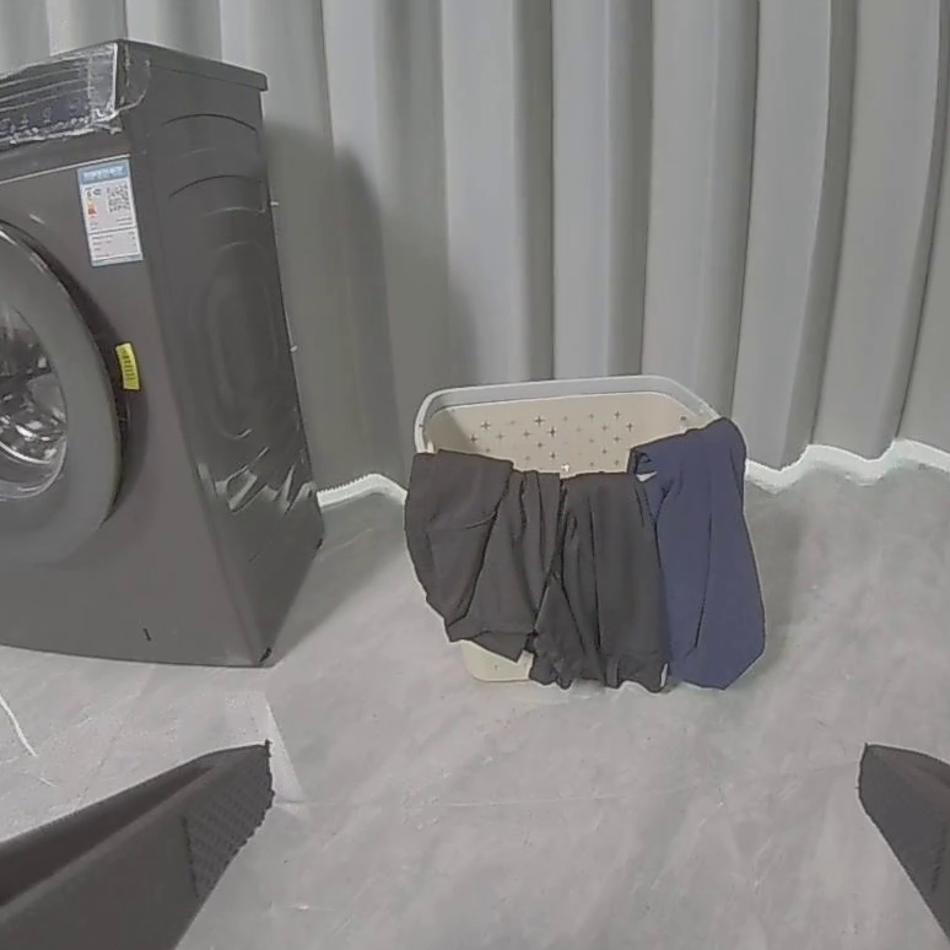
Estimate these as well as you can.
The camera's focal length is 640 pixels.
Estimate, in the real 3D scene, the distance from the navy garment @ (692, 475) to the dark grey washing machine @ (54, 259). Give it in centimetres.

78.5 centimeters

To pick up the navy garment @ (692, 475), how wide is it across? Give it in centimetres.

11.3 centimeters

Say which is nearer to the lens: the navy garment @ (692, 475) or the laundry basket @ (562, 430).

the navy garment

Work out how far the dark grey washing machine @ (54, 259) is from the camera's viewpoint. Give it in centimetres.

60.8 centimeters

